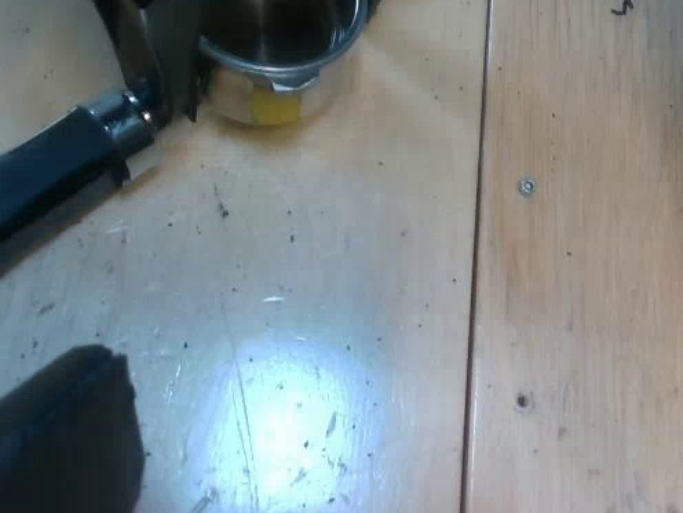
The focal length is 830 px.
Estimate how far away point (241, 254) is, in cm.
25.3
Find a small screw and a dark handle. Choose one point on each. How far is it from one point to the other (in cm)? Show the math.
Small screw: pixel (528, 185), depth ≈ 27.9 cm
Dark handle: pixel (7, 203), depth ≈ 22.0 cm
Gap across the image ≈ 14.6 cm
Depth gap = 27.9 - 22.0 = 5.9 cm
Straight-line distance = √(gap across the image² + depth gap²) = √(14.6² + 5.9²) = 15.7 cm
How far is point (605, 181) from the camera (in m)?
0.286
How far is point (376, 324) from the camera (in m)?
0.253
